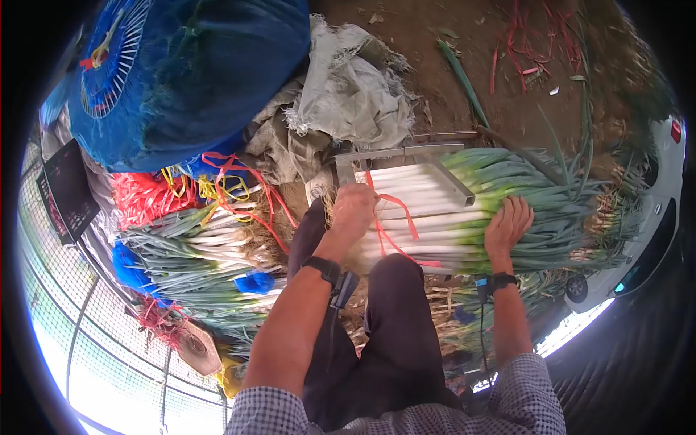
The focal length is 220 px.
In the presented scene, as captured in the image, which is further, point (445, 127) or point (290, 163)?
point (445, 127)

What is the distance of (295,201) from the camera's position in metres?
0.87

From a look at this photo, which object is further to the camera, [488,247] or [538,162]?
[538,162]

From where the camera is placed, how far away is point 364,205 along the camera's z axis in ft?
1.40

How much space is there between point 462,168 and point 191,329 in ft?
6.54

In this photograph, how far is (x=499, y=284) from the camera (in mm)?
423

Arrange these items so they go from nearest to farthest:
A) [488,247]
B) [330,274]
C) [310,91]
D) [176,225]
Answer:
[330,274]
[310,91]
[488,247]
[176,225]

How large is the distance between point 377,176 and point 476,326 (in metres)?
1.54

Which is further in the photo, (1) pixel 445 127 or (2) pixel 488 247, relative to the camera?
(1) pixel 445 127

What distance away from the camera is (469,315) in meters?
1.41

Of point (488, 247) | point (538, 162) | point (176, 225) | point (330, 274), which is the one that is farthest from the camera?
point (176, 225)

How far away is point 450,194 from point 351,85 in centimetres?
40.5

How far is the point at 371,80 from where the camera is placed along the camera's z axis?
57.9cm

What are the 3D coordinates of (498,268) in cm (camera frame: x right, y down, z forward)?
(32.4, 10.1, 43.8)

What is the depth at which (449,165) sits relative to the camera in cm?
59.4

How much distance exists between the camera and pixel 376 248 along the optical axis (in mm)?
537

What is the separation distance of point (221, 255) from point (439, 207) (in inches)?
35.63

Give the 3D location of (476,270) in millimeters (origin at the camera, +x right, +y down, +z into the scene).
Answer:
(333, 130, 558)

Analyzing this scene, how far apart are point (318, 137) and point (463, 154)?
1.462ft

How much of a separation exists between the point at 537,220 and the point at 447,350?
2.20 meters

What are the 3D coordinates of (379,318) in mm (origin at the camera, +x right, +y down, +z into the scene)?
(46, 205, 459)

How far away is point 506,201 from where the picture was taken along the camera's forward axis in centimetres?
42.5

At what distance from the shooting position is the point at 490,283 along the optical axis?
441 millimetres
